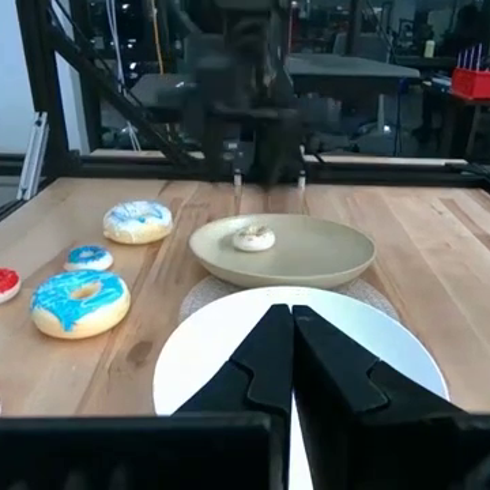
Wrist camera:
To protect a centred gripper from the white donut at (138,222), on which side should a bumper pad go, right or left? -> left
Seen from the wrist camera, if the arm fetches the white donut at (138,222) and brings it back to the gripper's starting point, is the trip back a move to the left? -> no
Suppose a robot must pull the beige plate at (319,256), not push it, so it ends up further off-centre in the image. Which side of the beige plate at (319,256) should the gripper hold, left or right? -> right
